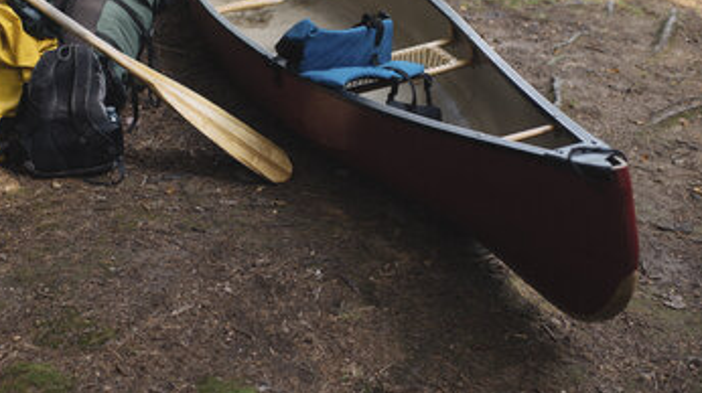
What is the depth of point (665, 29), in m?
5.02
